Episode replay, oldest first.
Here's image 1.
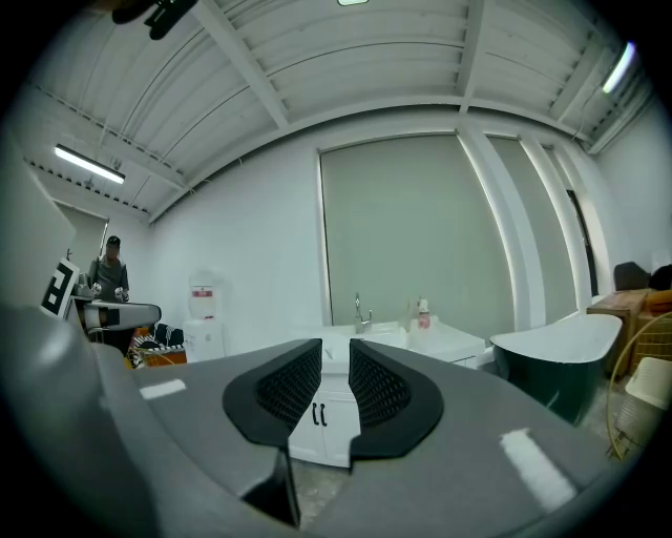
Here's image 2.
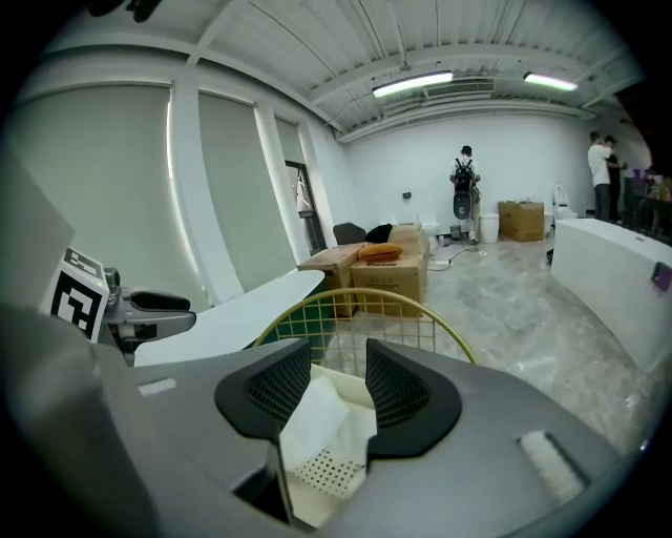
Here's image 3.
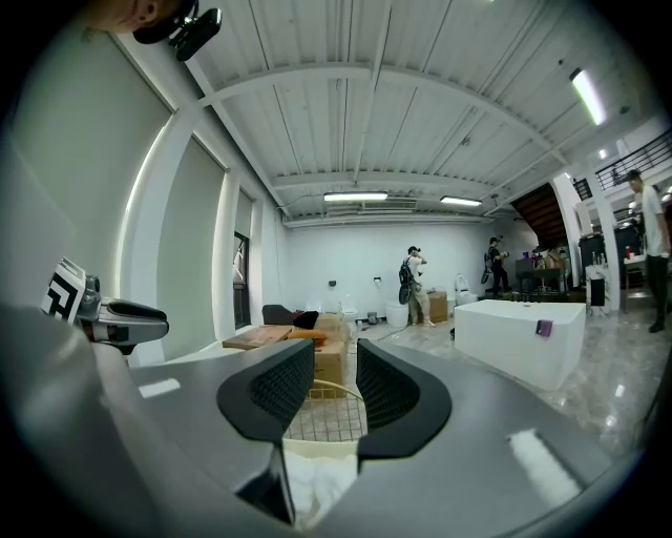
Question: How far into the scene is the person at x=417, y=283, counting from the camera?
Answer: 3.08m

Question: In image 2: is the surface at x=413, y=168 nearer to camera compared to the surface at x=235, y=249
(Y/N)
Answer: N

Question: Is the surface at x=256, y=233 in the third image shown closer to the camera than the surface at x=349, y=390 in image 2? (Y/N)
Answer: N

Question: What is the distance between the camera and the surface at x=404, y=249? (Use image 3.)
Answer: 4.00m

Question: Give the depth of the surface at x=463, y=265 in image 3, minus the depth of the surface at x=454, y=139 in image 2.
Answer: 1.70m

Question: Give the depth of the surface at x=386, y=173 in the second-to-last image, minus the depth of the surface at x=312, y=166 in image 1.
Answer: 1.78m

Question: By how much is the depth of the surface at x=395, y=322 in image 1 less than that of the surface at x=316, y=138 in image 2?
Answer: 1.16m

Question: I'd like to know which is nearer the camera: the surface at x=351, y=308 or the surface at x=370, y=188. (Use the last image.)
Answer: the surface at x=370, y=188

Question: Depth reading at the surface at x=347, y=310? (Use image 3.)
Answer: 3.48m

